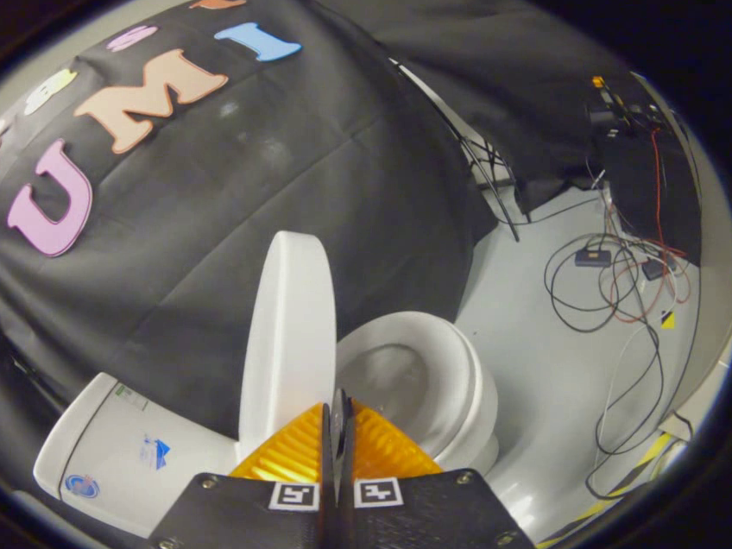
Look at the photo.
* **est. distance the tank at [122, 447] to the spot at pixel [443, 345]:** 49 cm
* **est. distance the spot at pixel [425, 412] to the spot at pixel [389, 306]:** 54 cm
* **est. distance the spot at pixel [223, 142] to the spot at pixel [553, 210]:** 119 cm
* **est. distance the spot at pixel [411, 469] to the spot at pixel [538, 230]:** 113 cm
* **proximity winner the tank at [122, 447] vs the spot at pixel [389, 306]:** The tank at [122, 447]
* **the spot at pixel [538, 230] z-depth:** 95 cm
